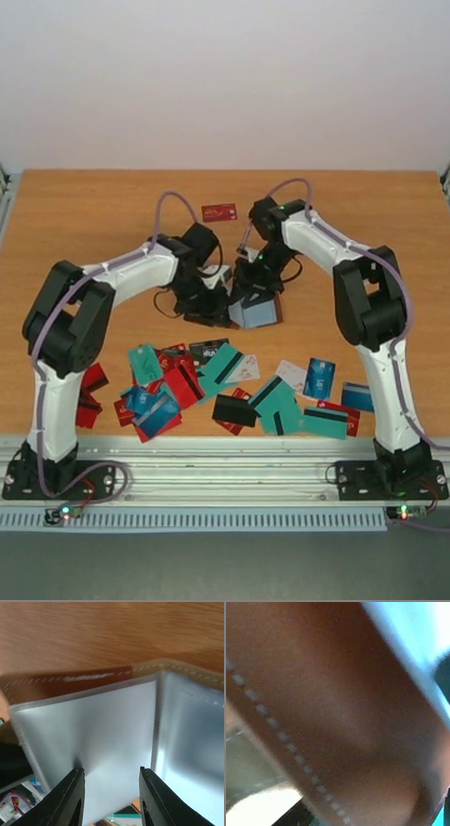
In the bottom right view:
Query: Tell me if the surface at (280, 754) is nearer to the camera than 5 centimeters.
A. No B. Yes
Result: A
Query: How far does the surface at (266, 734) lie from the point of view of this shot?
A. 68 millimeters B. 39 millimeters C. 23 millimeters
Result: A
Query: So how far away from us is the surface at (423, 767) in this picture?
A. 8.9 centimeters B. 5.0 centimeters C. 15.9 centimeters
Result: A
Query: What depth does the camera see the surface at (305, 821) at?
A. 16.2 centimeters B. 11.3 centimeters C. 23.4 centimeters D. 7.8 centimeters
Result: D
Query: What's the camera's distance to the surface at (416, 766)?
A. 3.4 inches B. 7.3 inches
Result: A
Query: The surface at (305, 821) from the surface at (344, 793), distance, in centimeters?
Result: 1.1 centimeters
